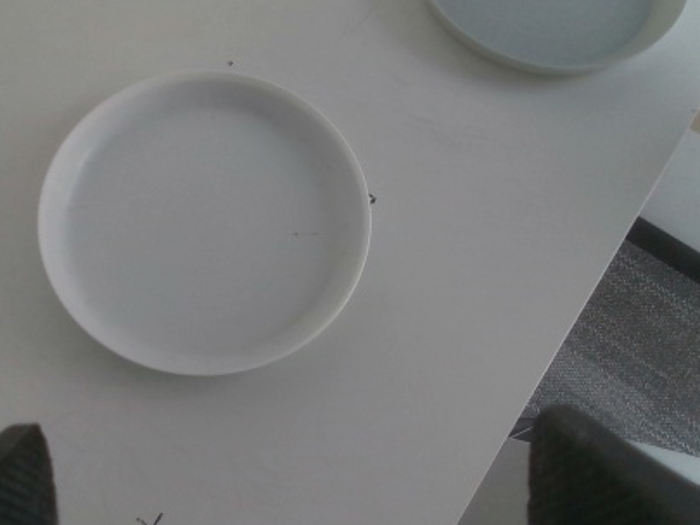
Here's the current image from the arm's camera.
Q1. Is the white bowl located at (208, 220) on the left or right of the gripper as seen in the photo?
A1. left

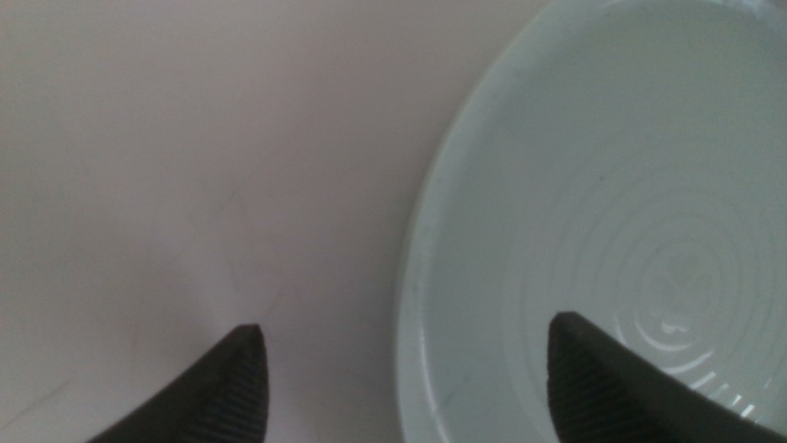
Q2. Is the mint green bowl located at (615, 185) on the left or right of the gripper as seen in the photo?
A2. right

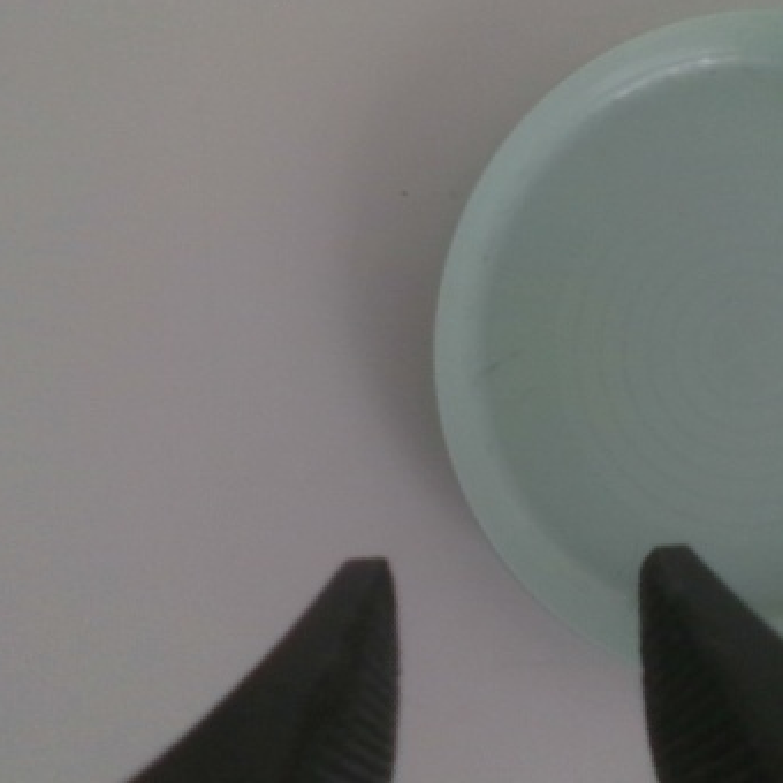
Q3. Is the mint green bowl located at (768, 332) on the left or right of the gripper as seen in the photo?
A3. right

